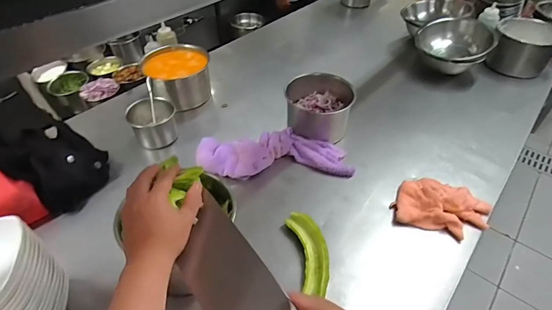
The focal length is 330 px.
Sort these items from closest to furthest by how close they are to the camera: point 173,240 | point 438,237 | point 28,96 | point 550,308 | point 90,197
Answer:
point 173,240, point 438,237, point 90,197, point 550,308, point 28,96

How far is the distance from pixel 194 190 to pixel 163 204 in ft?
0.157

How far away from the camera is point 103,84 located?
106.7 cm

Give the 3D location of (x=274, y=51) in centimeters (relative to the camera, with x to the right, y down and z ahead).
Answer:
(-0.6, -41.7, 133.7)

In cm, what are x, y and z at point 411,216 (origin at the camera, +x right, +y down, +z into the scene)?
(27.5, 12.5, 67.8)

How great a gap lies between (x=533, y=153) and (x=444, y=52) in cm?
139.1

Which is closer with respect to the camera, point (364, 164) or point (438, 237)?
point (438, 237)

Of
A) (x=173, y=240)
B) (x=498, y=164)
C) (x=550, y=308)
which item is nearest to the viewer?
(x=173, y=240)

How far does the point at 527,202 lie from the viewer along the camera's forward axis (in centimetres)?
165.9

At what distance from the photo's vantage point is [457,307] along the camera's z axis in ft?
4.525

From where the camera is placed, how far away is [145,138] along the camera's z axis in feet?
2.780

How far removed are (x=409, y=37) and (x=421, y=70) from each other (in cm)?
17.4

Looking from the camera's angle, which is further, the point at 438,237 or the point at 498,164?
the point at 498,164

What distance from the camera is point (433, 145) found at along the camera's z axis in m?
0.838

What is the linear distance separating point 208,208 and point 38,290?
27.2cm

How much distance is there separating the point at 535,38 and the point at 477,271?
95.1 centimetres

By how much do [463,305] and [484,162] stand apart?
0.868 m

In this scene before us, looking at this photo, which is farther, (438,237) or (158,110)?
(158,110)

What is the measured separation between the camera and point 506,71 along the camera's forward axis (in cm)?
114.3

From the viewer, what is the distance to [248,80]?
52.90 inches

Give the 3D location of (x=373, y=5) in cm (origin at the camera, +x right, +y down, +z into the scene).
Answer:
(70.4, -107.8, 240.8)

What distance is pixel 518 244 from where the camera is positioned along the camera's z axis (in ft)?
5.028

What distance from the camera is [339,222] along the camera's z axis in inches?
27.66
